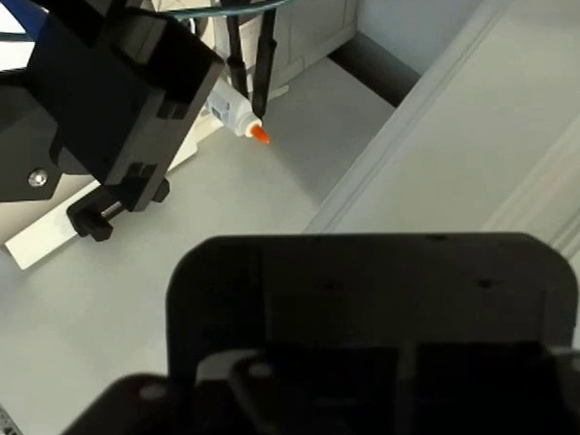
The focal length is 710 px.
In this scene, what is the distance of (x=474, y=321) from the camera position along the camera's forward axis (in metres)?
0.14

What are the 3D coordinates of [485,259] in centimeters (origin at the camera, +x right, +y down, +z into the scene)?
(3.9, 0.9, 14.7)

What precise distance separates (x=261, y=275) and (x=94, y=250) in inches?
32.76

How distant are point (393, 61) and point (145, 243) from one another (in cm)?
49.6

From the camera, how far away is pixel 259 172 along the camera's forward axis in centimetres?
100.4

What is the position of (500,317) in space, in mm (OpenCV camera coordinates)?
(41, 20, 141)

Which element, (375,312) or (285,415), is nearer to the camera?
(285,415)

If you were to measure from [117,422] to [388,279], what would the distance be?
0.06 metres

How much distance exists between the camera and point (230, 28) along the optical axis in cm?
83.0

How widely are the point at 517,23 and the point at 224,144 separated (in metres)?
0.78

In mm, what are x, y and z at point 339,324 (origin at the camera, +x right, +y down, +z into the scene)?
(9, 20, 135)

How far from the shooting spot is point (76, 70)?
1.195 feet

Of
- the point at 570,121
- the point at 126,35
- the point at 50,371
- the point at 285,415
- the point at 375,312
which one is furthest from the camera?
the point at 50,371

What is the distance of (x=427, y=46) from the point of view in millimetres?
1056

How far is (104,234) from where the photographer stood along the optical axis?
2.975 feet

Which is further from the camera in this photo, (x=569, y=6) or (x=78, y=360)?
(x=78, y=360)

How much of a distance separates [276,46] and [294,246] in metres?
0.88

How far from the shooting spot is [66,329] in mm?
883

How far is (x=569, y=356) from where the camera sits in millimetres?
129

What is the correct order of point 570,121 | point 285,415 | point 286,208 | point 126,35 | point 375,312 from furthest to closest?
point 286,208 > point 126,35 > point 570,121 > point 375,312 > point 285,415

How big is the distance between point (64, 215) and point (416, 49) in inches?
22.20

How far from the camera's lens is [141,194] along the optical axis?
387 mm

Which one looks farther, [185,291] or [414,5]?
[414,5]
